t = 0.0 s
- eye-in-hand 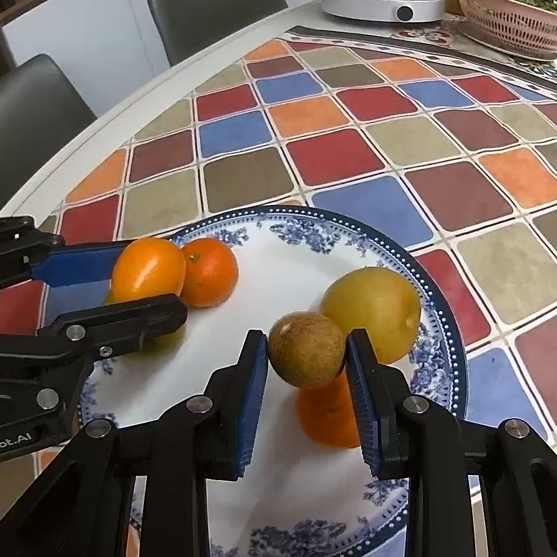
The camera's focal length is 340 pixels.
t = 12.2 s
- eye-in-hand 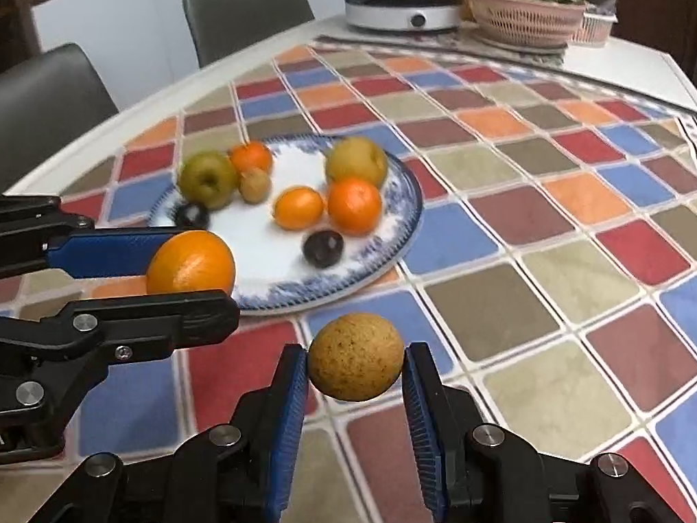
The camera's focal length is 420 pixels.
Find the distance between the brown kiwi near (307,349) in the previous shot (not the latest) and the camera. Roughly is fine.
About 103 millimeters.
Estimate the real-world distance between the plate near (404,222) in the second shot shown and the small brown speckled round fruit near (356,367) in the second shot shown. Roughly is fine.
About 191 millimeters.
